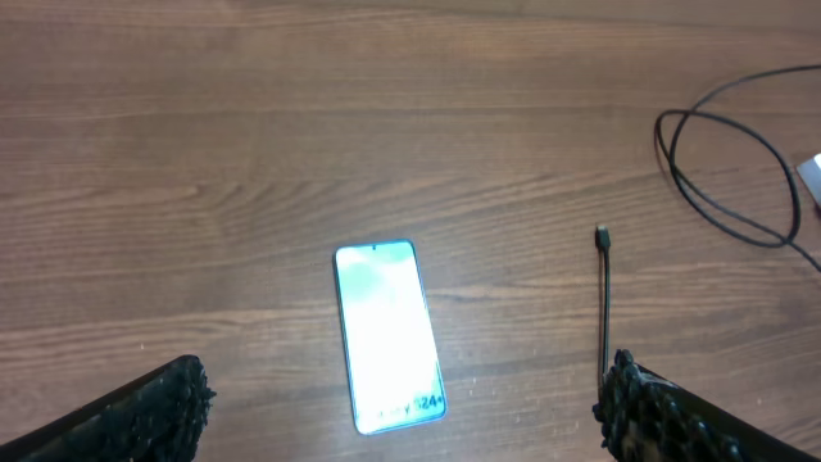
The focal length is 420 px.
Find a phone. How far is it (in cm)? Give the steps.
Pixel: (394, 374)
Edges: (376, 243), (402, 426)
Span in pixels = sqrt((402 - 376)^2 + (426 - 243)^2) = 185 px
Actual span: about 15.7 cm
Depth = focal length * actual span / span in pixels = 420 * 15.7 / 185 = 35.6 cm
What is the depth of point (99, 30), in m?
0.45
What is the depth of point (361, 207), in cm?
41.4
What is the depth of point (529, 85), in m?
0.52
